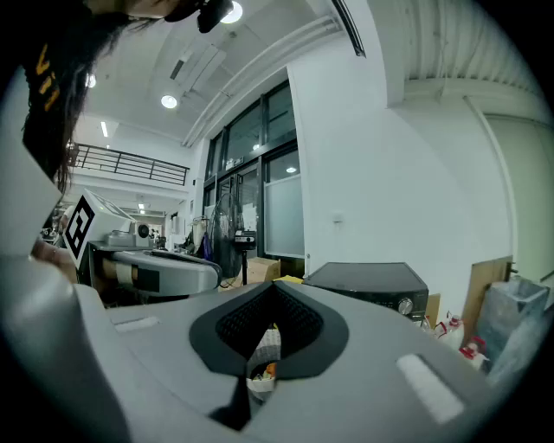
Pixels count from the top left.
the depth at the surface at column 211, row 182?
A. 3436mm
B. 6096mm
A
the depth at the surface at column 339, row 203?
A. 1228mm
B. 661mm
A
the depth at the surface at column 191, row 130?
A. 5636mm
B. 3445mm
B
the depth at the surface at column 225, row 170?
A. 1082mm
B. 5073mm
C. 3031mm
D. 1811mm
C
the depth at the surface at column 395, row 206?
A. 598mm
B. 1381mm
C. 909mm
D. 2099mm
C
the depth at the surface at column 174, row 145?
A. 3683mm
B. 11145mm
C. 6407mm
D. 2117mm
A
